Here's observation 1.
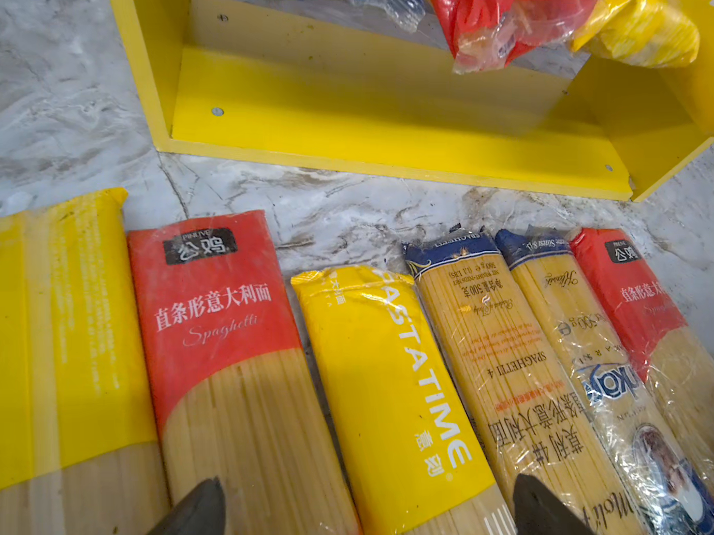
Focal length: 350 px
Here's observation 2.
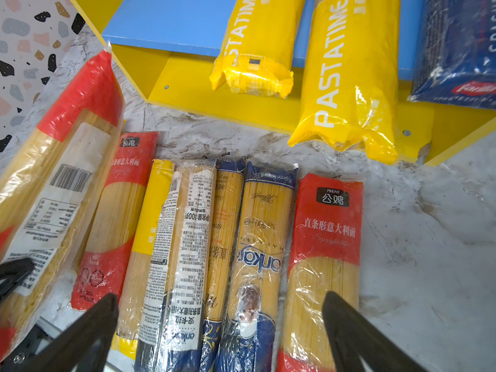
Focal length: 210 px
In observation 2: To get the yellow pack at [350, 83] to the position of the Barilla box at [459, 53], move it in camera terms 70 millimeters right, 14 millimeters up and 13 millimeters back.
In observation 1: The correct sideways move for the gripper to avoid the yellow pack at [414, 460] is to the left.
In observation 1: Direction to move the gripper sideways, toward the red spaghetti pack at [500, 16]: right.
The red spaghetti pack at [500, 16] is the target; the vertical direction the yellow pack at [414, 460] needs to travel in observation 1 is up.
